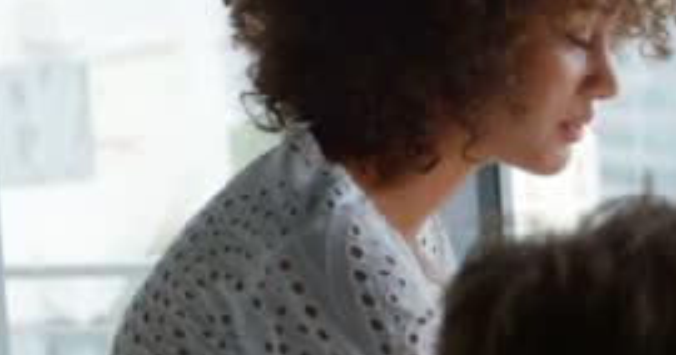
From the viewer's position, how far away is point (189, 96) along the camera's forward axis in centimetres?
292

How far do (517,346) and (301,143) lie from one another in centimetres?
62

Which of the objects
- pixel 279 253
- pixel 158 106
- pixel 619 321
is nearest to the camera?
pixel 619 321

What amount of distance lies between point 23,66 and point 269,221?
1.56 meters

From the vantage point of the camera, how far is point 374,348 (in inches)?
55.3

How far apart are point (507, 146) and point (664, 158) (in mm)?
1207

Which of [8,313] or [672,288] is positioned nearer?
[672,288]

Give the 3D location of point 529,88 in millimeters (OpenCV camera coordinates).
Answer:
(146, -68, 1539)

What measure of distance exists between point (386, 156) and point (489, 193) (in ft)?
3.87

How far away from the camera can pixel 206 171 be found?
293cm

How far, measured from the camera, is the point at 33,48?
297 cm

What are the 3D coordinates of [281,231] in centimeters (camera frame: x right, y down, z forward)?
(-4, 4, 146)

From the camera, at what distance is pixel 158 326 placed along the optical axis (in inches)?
58.8

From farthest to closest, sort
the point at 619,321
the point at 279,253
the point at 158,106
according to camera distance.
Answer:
the point at 158,106 > the point at 279,253 > the point at 619,321

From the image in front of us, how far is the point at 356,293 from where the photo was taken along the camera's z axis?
55.5 inches

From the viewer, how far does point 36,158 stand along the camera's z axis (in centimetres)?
300

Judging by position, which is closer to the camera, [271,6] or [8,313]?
[271,6]

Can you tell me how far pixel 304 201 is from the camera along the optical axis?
1473 millimetres

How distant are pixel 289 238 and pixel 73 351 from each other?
166 centimetres

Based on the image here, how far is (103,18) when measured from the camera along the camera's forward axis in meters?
2.92

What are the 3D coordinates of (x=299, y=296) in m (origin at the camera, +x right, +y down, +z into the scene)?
(-0.03, 0.08, 1.43)

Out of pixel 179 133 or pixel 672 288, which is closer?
pixel 672 288

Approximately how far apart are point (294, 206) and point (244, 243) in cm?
5
